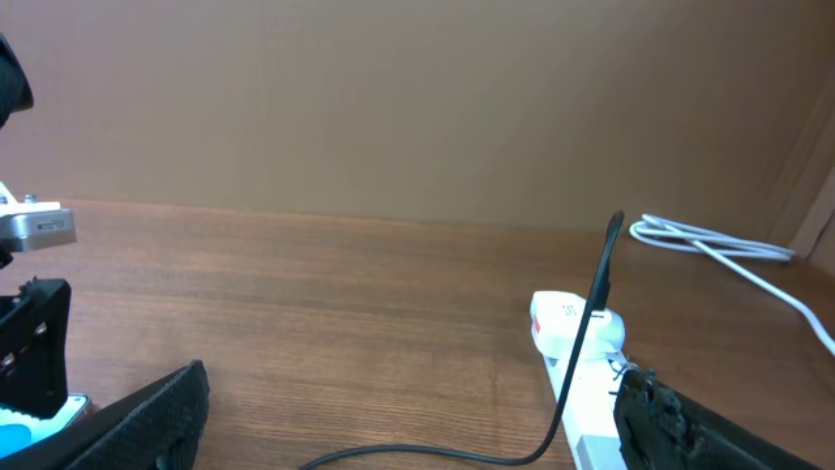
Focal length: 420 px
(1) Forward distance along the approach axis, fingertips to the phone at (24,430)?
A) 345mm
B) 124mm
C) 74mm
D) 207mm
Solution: B
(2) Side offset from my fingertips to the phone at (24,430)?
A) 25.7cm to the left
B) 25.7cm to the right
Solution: A
